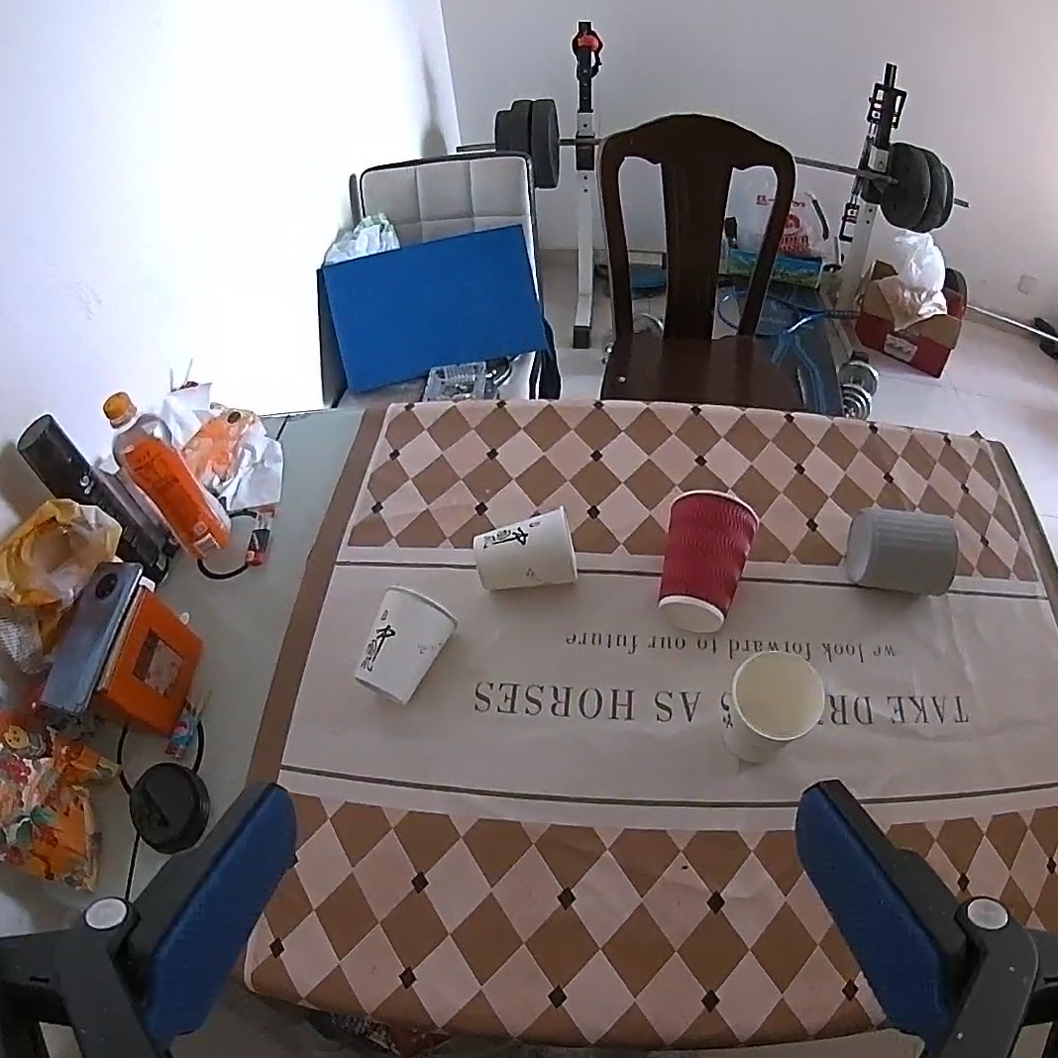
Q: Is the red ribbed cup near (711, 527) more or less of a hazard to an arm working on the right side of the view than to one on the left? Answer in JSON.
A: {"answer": "more"}
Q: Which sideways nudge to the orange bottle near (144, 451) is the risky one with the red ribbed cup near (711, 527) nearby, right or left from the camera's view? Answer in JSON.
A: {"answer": "right"}
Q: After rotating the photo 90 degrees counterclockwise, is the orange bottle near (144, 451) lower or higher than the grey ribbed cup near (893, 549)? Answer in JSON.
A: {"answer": "lower"}
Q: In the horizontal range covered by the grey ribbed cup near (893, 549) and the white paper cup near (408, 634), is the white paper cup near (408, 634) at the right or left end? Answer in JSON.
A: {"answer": "left"}
